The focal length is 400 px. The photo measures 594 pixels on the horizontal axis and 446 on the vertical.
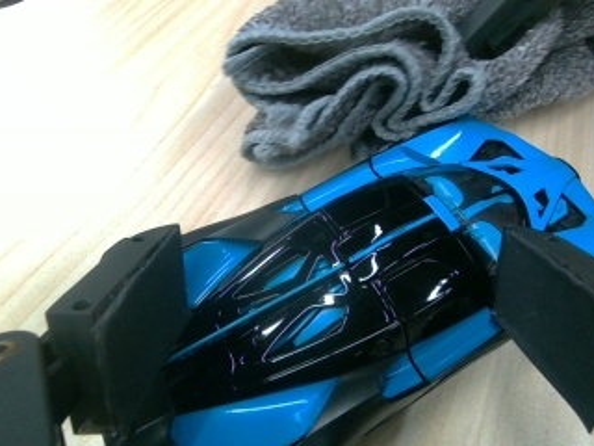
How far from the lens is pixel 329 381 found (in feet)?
0.304

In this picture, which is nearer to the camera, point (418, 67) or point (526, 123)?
point (418, 67)

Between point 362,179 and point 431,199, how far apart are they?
0.069 feet

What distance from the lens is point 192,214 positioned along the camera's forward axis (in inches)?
5.80

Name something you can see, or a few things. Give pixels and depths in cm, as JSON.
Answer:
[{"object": "blue toy car", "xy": [370, 279], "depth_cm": 10.1}]

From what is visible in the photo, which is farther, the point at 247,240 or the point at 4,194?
the point at 4,194

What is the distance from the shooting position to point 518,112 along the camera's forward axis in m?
0.168

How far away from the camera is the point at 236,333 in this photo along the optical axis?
0.095m

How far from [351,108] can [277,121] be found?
0.026 metres

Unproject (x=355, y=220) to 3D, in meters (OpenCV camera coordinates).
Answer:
(0.016, -0.001, 0.111)

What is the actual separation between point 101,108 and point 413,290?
15.4 centimetres

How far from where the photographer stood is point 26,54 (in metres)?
0.199

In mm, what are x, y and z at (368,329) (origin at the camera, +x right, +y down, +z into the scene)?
(17, 25, 96)

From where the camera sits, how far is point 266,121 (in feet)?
0.472

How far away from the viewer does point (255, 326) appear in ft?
0.313

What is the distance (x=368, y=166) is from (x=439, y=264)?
0.039 metres

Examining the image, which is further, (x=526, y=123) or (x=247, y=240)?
(x=526, y=123)

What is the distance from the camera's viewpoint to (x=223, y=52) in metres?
0.197
